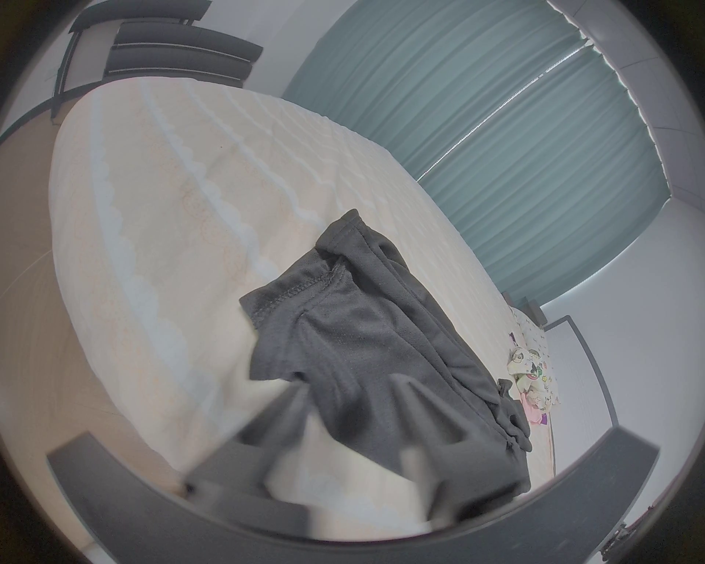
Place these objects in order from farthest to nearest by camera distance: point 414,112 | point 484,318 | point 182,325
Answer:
point 414,112 > point 484,318 > point 182,325

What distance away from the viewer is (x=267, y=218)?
0.485 ft

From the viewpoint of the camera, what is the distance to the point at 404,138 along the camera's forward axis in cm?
134.4

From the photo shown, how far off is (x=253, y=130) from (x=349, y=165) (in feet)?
0.676

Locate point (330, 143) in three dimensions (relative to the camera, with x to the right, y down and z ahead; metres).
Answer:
(-0.048, -0.316, 0.376)

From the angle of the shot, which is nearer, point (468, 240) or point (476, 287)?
point (476, 287)

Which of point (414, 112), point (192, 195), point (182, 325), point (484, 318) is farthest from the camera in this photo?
point (414, 112)

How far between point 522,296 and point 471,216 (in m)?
0.992

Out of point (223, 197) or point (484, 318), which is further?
point (484, 318)

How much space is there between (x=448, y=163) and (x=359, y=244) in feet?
5.425

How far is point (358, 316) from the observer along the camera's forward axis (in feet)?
0.447

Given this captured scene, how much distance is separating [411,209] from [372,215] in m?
0.268

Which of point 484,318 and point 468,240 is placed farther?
point 468,240

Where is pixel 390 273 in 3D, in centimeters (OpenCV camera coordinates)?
(3.4, -0.8, 16.6)

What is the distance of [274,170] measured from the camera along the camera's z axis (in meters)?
0.187

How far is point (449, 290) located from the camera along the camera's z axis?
361 millimetres

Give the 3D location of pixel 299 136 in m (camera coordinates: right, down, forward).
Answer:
(-0.099, -0.276, 0.300)

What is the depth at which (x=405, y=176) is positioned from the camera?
2.870 feet

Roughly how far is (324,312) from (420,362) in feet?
0.298

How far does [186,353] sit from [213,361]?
0.014 m

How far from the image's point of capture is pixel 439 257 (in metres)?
0.431

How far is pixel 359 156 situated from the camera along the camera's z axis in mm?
491

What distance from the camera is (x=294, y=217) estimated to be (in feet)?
0.561
